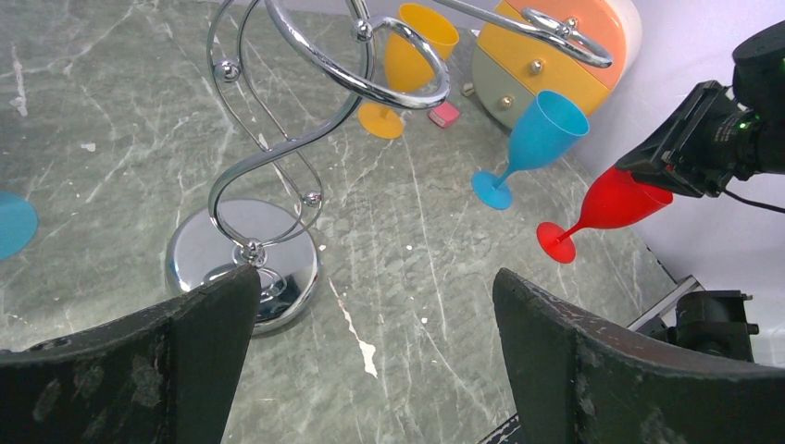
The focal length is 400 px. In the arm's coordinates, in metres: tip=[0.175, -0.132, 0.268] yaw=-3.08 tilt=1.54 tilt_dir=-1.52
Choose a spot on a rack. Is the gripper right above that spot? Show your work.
Rack: at (211, 247)
Going straight down, the gripper lands at: (260, 411)
Error right in the image ≈ -0.077 m
Error up in the image ≈ 0.133 m
Image right, in the arm's axes = (cos(yaw), sin(yaw)) = (cos(-3.08), sin(-3.08)) = (-0.998, -0.062)
Image up, in the arm's axes = (-sin(yaw), cos(yaw)) = (0.062, -0.998)
Move = error right × image right + error up × image up = -0.077 × (-0.998, -0.062) + 0.133 × (0.062, -0.998) = (0.085, -0.128) m
Target = tip + move = (0.175, -0.132) + (0.085, -0.128) = (0.260, -0.260) m
Length of the move = √(0.085² + (-0.128)²) = 0.154 m
Lined up (within 0.02 m)? 0.154 ≥ 0.02, so no
